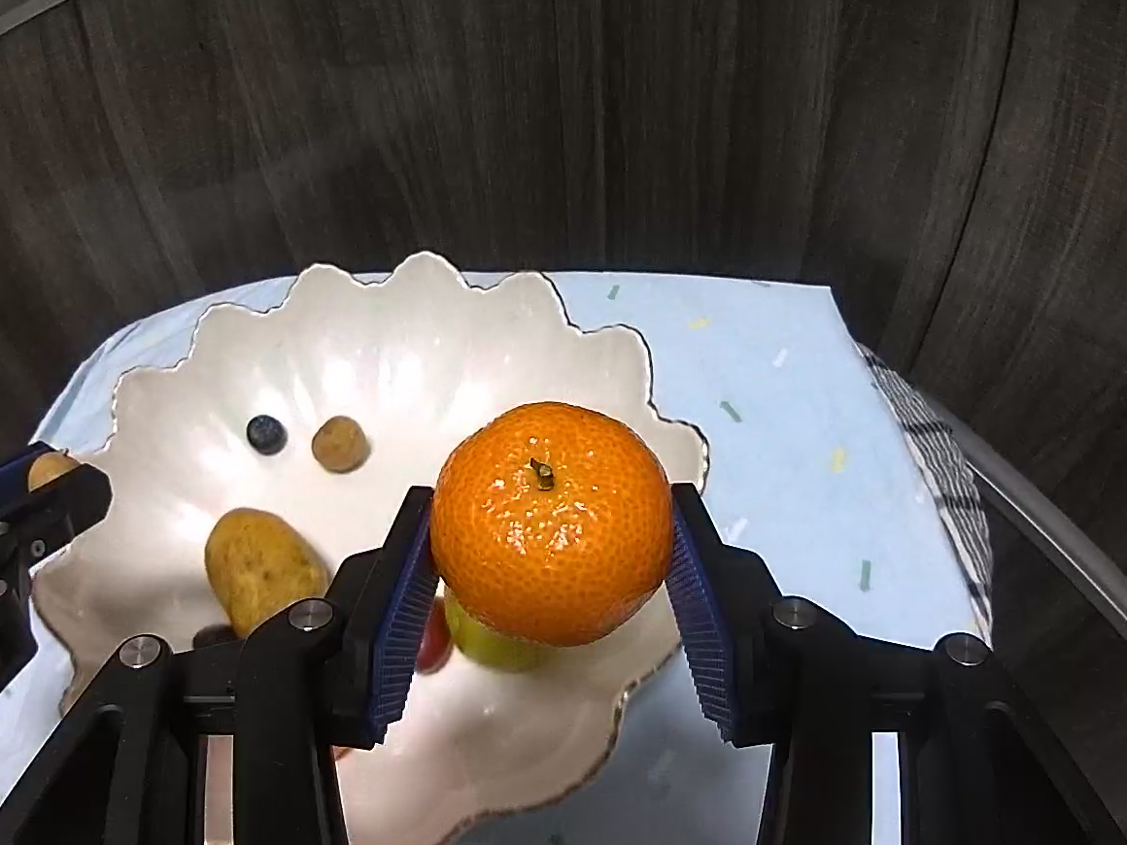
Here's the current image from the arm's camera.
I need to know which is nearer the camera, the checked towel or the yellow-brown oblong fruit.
The yellow-brown oblong fruit.
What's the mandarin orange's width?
4.2cm.
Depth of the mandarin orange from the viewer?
9.0cm.
